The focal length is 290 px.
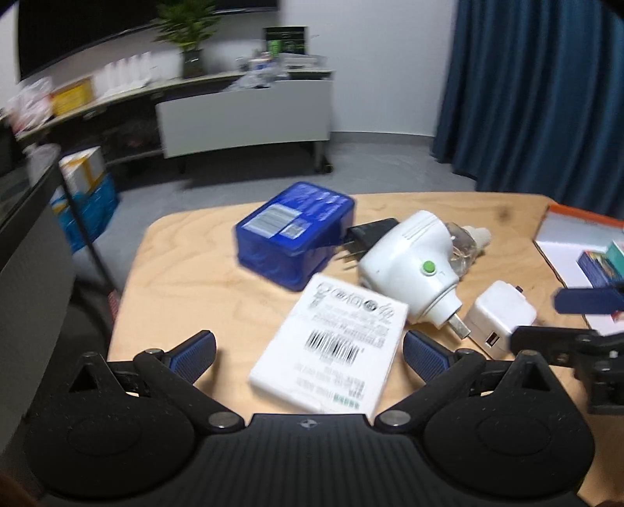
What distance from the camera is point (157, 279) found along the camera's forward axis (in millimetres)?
197

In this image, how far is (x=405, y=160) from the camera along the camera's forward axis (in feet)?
4.539

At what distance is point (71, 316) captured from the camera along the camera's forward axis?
0.584 meters

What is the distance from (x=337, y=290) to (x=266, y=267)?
0.059 metres

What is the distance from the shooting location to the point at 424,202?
29.3cm

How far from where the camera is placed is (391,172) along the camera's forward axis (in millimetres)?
1248

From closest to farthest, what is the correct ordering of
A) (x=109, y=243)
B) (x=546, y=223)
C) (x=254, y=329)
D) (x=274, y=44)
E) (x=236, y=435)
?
(x=236, y=435) → (x=254, y=329) → (x=546, y=223) → (x=109, y=243) → (x=274, y=44)

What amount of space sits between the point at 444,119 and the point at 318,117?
30.94 inches

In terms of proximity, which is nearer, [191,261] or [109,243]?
[191,261]

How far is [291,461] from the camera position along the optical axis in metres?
0.047

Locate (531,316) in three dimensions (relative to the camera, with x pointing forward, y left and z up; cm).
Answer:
(14.5, -14.2, -3.1)

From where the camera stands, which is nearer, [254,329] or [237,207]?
[254,329]

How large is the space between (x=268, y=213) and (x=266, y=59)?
1078 millimetres

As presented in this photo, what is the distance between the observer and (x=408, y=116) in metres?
1.409

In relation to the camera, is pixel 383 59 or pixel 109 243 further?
pixel 383 59

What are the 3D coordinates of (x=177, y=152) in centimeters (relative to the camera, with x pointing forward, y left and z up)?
(88.5, 46.5, 40.2)

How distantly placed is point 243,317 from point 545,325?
0.229 metres

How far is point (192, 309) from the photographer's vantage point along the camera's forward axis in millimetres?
179

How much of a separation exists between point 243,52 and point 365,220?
1269mm

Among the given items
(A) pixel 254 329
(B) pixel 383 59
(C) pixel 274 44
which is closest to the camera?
(A) pixel 254 329

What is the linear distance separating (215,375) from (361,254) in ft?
0.446

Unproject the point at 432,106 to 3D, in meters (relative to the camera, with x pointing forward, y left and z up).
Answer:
(1.370, -0.692, 0.920)

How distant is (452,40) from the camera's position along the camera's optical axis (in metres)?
0.981
